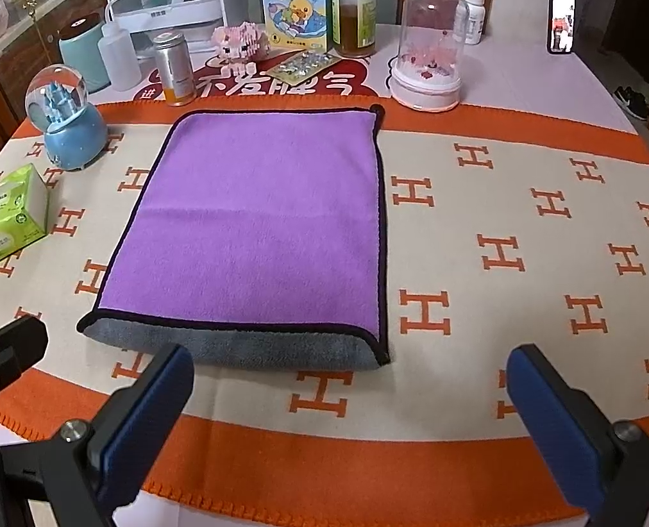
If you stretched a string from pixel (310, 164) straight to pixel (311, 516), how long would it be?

Measured point to point, pixel (310, 164) and pixel (311, 516) are 0.368 m apart.

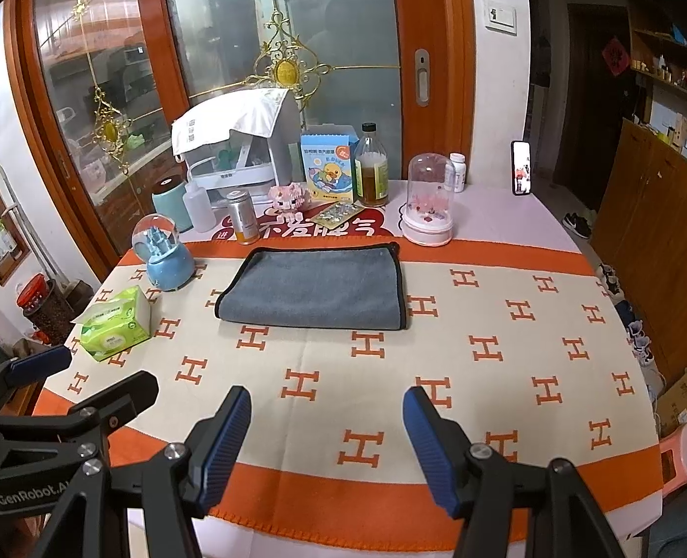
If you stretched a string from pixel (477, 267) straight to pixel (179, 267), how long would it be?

Measured point to point, pixel (477, 267) and pixel (179, 267) are 0.566 m apart.

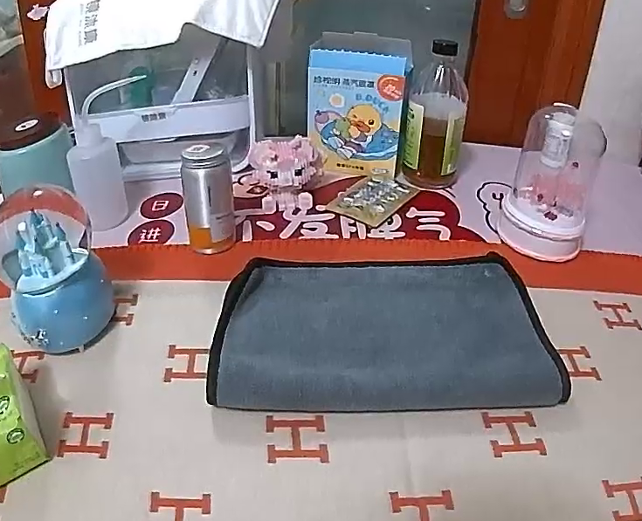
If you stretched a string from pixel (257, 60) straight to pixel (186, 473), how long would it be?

Measured point to point, pixel (257, 60) and pixel (186, 473) are 0.495 m apart.

